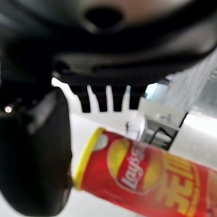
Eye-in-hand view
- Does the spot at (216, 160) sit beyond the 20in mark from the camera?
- no
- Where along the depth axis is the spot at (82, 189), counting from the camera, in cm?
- 12.0cm
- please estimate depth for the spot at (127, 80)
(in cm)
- 6.4cm
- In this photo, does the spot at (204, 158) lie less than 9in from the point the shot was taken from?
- no
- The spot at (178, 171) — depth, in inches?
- 4.4in
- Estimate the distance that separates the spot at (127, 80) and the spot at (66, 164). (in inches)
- 2.3in
